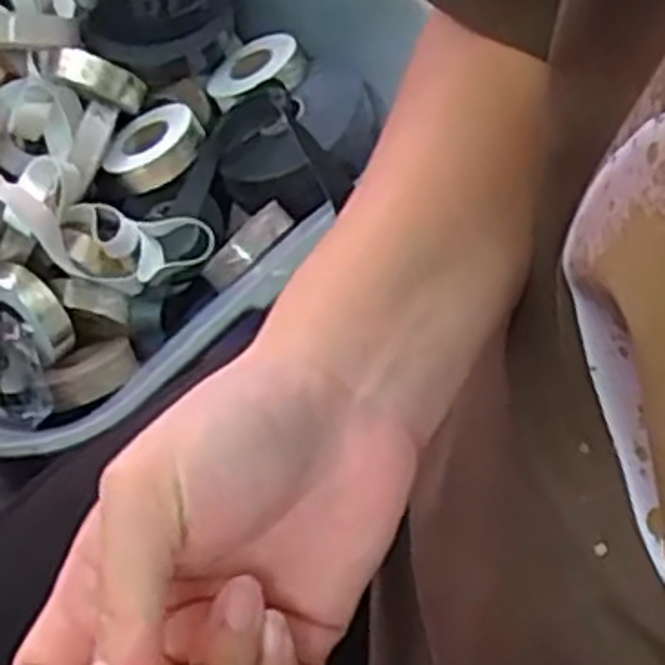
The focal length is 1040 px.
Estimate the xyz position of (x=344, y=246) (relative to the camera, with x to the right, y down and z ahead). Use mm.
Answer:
(3, -26, 318)

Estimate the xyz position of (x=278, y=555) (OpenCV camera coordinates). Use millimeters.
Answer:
(-15, 62, 290)

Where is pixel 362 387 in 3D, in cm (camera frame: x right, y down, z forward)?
(0.8, 1.5, 28.7)

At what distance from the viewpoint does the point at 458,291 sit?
319 millimetres

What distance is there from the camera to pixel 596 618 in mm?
324

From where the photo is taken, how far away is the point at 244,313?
0.67 m

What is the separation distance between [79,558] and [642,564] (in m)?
0.16

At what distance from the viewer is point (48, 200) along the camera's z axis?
2.458 ft

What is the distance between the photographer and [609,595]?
32.4cm

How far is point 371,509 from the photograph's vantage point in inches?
11.30

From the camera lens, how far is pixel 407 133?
33.9 centimetres

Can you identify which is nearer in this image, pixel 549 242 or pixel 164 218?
pixel 549 242

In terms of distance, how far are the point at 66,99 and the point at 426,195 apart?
0.56 m

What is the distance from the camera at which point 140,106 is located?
32.89 inches

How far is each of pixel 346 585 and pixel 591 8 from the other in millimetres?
172

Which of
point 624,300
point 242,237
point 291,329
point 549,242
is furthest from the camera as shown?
point 242,237

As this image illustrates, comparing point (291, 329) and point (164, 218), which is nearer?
point (291, 329)

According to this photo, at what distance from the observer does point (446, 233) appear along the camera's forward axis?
32.0 centimetres

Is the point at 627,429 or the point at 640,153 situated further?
the point at 627,429

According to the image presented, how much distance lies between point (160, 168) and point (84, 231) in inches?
3.00

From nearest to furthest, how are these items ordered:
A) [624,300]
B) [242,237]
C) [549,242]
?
[624,300] < [549,242] < [242,237]

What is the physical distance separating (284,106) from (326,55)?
0.269 feet

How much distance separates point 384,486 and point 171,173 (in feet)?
1.80
